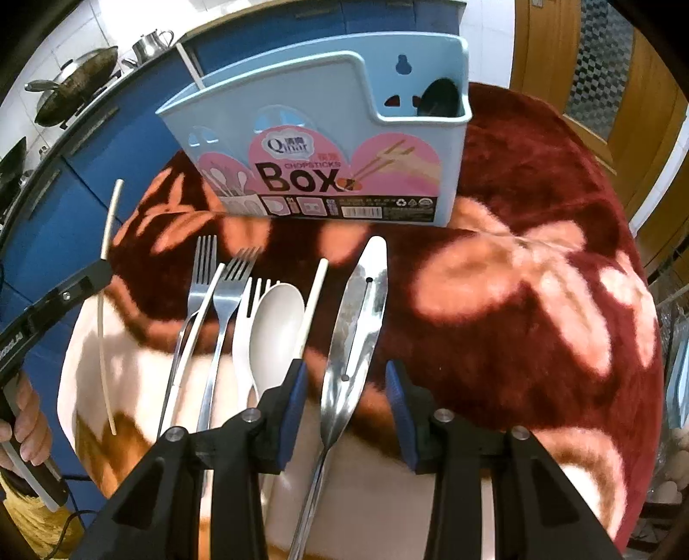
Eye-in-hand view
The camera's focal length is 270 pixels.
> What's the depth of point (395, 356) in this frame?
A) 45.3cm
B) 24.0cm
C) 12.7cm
C
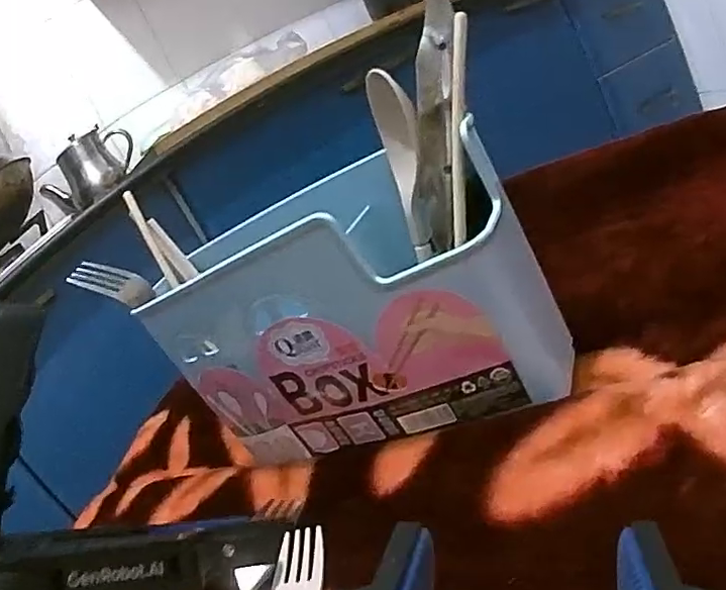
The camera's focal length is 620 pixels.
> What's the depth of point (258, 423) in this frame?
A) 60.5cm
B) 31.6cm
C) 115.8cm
B
